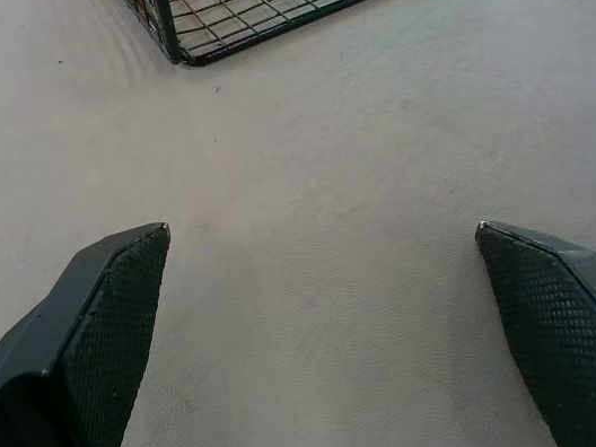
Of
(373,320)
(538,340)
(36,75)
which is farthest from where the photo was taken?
(36,75)

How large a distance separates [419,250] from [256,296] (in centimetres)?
4.0

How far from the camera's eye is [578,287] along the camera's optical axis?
7.0 cm

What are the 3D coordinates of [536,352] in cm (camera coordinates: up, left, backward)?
(-2.3, -4.2, -8.0)

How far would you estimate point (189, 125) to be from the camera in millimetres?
135

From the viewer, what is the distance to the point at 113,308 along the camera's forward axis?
2.82 inches

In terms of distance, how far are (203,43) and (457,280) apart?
11.8 centimetres

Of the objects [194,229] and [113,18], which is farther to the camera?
[113,18]

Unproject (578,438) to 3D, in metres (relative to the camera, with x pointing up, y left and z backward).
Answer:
(-0.033, -0.043, -0.070)

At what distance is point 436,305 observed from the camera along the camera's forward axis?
0.10 m

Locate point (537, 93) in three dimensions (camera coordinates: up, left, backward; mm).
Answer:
(39, -72, -134)

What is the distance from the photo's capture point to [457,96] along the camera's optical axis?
5.31 inches

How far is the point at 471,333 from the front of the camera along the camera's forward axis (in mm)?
97

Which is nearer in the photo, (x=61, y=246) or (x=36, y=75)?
(x=61, y=246)

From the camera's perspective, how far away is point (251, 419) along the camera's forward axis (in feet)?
0.29

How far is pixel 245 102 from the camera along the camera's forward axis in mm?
139

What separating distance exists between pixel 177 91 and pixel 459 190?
0.09m

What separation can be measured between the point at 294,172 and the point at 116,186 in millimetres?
49

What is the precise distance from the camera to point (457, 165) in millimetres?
121

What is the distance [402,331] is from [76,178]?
97 mm

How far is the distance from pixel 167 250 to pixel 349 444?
57mm

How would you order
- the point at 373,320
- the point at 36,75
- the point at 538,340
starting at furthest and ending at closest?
1. the point at 36,75
2. the point at 373,320
3. the point at 538,340

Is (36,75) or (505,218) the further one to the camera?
(36,75)
